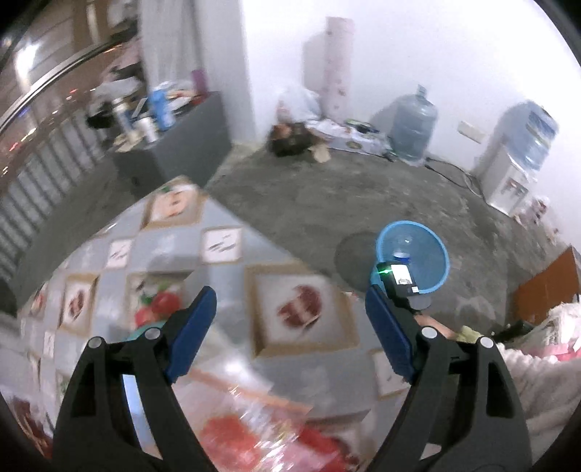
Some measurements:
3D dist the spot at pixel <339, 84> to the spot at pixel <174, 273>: 1349 mm
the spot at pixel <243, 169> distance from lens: 1187 mm
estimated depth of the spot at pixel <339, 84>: 1128 mm
